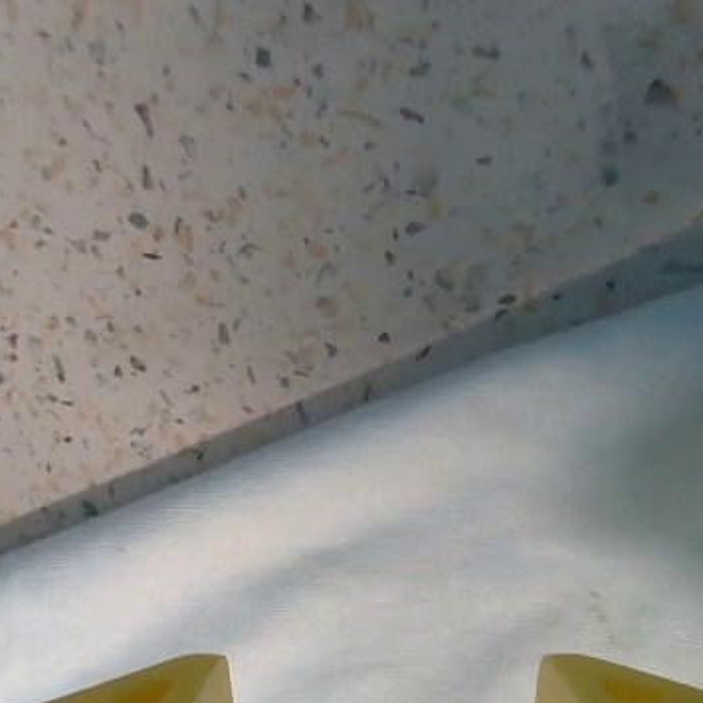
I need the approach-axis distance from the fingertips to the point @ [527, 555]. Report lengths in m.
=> 0.027
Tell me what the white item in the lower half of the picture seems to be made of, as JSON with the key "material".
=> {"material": "fabric"}
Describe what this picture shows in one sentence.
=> A close-up of the edge of a pale, speckled stone-like slab next to a smooth white fabric, with two yellow gripper tips at the bottom.
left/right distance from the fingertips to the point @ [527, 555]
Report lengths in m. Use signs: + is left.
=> -0.022
